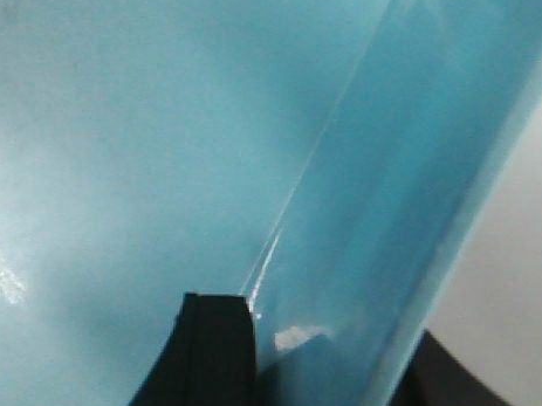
Say whether pixel [399, 288] sits closer to the lens than pixel [278, 187] does. -> Yes
What's the depth of pixel [127, 311] in this frame in millimetres? No need to be exact. -> 169
Less than 300 mm from the camera: is that where pixel [359, 39] is? -> Yes
How far does pixel [61, 19] lie from the point of view of this shot in millimetres? No need to be exact. -> 153
